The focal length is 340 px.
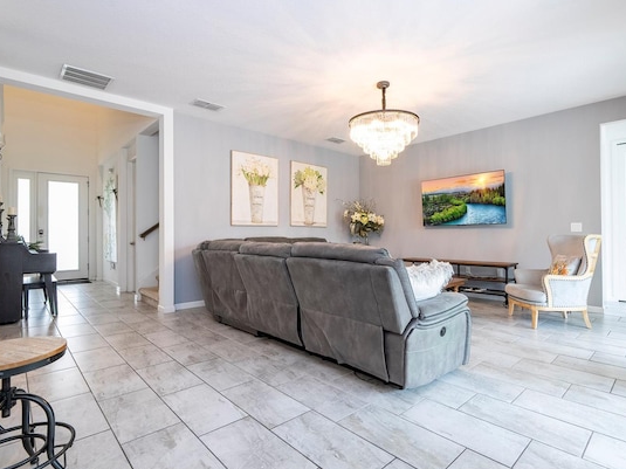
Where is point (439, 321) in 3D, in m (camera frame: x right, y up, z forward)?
(0.88, -0.60, 2.37)

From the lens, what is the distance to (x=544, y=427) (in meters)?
1.87

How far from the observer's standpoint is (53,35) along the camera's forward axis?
2964 mm

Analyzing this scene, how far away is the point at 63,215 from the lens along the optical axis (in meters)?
7.61

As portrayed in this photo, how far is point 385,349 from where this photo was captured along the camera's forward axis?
2.30 meters

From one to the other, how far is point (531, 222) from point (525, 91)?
1938 mm

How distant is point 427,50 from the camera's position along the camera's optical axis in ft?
10.0

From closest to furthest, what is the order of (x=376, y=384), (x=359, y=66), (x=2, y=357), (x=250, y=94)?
(x=2, y=357) < (x=376, y=384) < (x=359, y=66) < (x=250, y=94)

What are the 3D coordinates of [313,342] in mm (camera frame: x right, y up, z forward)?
(3, -893, 2863)

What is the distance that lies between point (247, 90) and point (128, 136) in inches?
127

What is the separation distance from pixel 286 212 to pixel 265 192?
0.57 m

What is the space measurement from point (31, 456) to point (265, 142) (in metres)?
4.98

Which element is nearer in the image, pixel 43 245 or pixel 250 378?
pixel 250 378

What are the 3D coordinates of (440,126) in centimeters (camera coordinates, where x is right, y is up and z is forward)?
(203, 172, 537)

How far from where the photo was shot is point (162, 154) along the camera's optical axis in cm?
474

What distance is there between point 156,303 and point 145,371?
255 centimetres

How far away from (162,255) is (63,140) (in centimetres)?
493

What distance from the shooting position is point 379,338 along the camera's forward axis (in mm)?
2314

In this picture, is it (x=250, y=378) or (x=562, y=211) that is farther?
(x=562, y=211)

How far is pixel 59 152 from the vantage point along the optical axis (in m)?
7.50

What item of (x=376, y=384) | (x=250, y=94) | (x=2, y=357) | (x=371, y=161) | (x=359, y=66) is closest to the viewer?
(x=2, y=357)

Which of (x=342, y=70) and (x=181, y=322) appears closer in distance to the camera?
(x=342, y=70)

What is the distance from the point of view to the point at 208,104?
455 centimetres
